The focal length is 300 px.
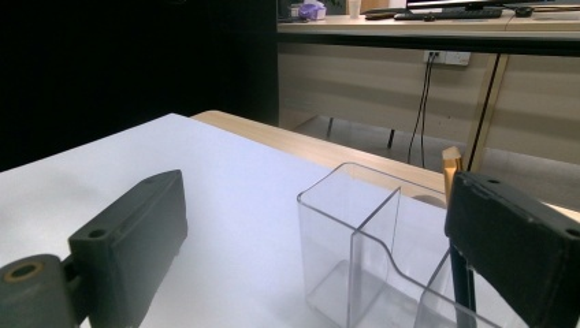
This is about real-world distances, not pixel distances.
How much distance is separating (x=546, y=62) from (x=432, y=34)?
48.3 centimetres

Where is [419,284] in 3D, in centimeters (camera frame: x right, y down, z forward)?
(6.3, 5.9, 14.3)

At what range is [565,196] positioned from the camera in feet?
4.33

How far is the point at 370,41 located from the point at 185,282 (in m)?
1.02

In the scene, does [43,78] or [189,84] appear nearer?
[43,78]

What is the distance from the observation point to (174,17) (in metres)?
1.45

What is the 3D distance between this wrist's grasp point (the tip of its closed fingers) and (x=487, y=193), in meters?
0.06

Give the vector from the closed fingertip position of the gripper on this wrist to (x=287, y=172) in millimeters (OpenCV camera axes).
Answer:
(-11, 6, 295)

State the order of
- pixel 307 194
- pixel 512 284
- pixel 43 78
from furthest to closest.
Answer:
1. pixel 43 78
2. pixel 307 194
3. pixel 512 284

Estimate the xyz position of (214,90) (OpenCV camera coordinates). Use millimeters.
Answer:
(-425, -409, 1674)

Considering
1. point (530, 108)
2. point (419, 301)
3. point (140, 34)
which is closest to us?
point (419, 301)

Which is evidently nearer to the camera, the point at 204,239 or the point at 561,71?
the point at 204,239

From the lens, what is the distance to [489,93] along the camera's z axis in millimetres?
1192

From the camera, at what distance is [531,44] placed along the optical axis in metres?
0.76

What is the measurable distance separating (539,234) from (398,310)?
0.394ft

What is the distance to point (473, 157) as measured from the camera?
1339mm

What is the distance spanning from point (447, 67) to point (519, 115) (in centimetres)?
33.3

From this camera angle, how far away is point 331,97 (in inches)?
66.64

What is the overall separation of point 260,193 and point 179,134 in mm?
261

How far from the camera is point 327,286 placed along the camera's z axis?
0.667ft

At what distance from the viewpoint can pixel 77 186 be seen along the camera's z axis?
0.41 metres

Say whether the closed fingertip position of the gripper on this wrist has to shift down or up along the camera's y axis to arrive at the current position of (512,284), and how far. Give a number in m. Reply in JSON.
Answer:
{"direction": "down", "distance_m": 0.022}

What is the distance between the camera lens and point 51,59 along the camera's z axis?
3.384 feet

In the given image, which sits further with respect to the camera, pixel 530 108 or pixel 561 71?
pixel 530 108

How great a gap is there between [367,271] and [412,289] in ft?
0.09

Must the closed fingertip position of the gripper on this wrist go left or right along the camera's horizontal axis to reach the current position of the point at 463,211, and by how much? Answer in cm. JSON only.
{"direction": "right", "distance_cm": 4.1}

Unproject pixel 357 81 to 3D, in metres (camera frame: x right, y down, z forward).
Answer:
(0.354, -0.427, 1.543)
